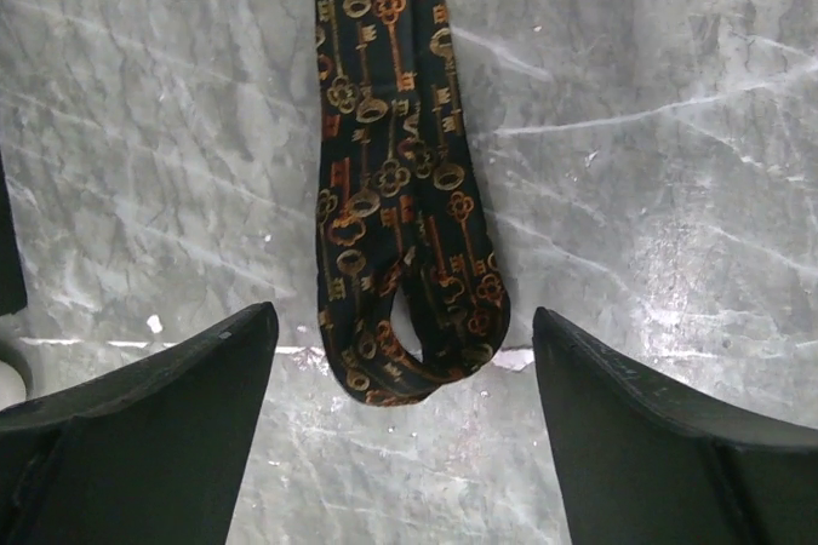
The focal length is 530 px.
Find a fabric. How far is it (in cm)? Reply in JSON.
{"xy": [405, 241], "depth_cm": 16.2}
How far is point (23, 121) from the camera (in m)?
0.198
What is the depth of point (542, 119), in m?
0.175
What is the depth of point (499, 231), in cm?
18.4
